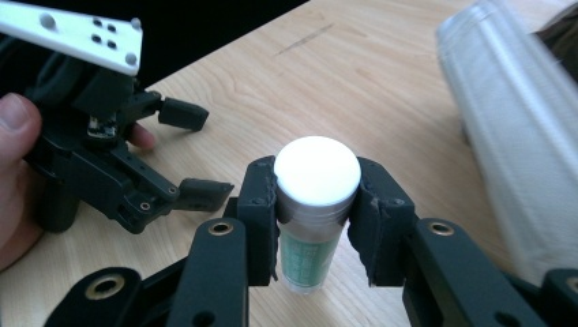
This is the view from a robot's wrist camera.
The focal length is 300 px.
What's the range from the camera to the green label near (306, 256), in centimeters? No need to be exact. 11 centimeters
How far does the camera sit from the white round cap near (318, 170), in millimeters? 91 millimeters
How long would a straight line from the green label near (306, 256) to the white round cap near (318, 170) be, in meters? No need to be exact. 0.04 meters
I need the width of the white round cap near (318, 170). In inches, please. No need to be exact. 1 inch
